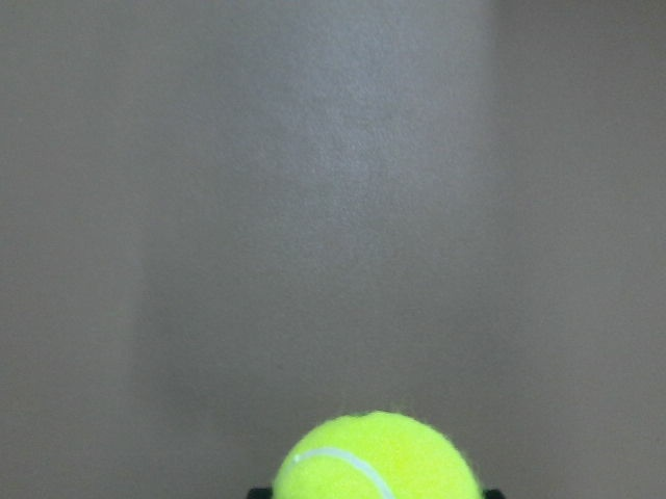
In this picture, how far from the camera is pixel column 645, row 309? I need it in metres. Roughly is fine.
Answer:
About 0.22 m
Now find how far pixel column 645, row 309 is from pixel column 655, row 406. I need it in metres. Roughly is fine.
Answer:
About 0.04 m
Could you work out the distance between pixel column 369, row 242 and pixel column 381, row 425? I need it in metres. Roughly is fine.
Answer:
About 0.08 m
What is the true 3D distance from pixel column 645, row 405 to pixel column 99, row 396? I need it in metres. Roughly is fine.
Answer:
About 0.23 m
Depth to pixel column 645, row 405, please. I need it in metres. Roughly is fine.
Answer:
About 0.21 m
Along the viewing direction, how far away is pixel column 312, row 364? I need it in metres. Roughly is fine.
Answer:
About 0.20 m
